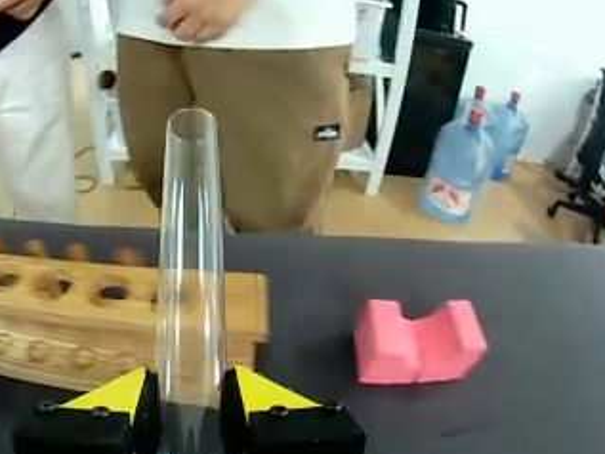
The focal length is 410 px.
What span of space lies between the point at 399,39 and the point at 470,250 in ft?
3.835

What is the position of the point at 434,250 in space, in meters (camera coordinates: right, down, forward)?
(0.124, 0.022, 0.364)

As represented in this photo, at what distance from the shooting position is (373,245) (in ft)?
1.169

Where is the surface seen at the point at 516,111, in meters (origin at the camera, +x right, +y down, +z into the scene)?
(1.089, -0.546, 1.743)

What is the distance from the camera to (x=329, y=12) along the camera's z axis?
46.5 cm

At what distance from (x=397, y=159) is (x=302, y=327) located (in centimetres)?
162.7

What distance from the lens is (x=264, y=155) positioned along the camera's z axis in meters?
0.571

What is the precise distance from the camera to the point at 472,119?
148.5 cm

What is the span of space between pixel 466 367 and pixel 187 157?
0.749ft

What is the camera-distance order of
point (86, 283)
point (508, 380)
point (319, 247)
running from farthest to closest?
point (319, 247), point (508, 380), point (86, 283)

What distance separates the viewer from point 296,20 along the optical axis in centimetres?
45.4

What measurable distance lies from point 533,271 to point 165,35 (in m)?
0.536

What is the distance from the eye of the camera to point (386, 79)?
154.0 centimetres

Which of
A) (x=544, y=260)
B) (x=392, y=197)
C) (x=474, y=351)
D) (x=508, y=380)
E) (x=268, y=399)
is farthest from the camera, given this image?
(x=392, y=197)

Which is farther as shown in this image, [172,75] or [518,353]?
[172,75]

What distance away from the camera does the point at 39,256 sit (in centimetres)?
19.6

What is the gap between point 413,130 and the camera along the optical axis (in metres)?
1.711

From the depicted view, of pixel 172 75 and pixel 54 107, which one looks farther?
pixel 54 107

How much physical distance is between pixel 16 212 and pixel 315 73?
66.2 cm

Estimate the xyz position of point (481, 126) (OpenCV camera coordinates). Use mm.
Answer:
(752, -394, 1504)

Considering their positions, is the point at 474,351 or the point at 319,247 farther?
the point at 319,247

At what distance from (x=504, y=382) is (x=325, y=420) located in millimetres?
251

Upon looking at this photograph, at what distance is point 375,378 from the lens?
0.246m
